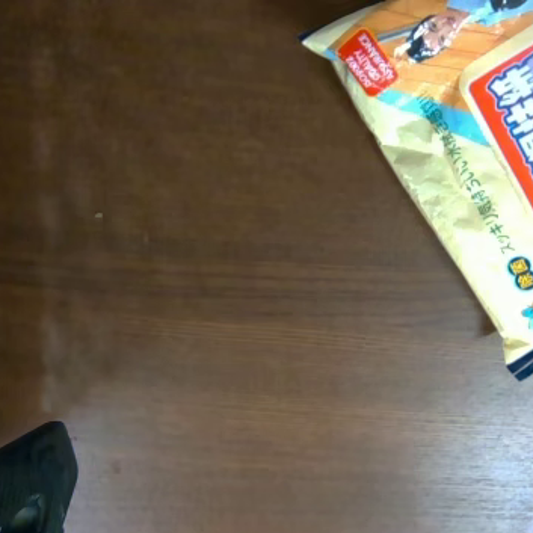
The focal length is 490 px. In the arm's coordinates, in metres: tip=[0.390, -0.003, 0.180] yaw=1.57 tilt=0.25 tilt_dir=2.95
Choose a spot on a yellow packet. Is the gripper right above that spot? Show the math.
Yellow packet: at (479, 80)
Where the gripper would land: (301, 262)
Offset right in the picture ≈ 0.084 m
Offset up in the picture ≈ 0.095 m
Picture right, in the arm's axes = (cos(yaw), sin(yaw)) = (cos(1.57), sin(1.57)) = (0.001, 1.000)
Picture up, in the arm's axes = (-sin(yaw), cos(yaw)) = (-1.000, 0.001)
Move = offset right × picture right + offset up × picture up = 0.084 × (0.001, 1.000) + 0.095 × (-1.000, 0.001) = (-0.095, 0.084) m
Target = tip + move = (0.390, -0.003) + (-0.095, 0.084) = (0.295, 0.081) m
Distance to move = √((-0.095)² + 0.084²) = 0.127 m
Lined up (within 0.02 m)? 0.127 ≥ 0.02, so no
